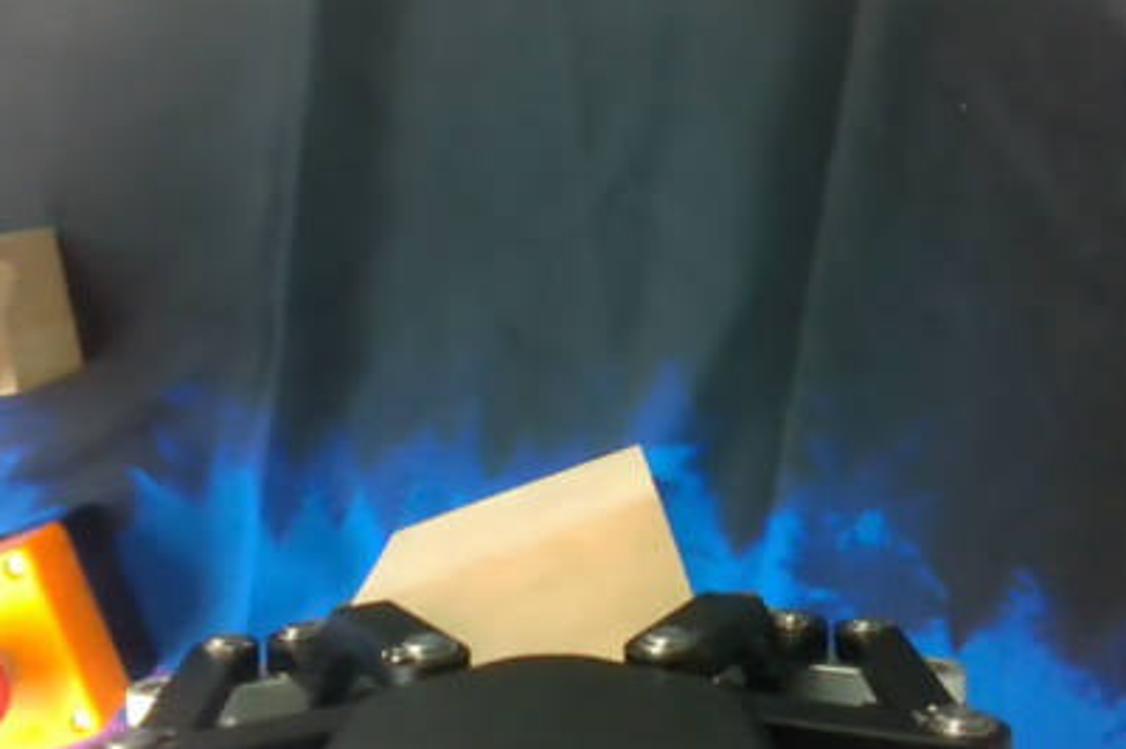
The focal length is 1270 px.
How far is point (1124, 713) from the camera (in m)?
0.533
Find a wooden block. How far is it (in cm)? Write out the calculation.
Position in the image: (35, 357)
Edge pixels: (7, 233), (33, 385)
Size in pixels = √((33 - 7)² + (385 - 233)²) = 154 px
Physical size ≈ 6.0 cm
Distance = focal length · physical size / size in pixels = 1270 · 6.0 / 154 = 49.5 cm
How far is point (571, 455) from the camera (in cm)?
52.9
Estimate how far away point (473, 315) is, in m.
0.525
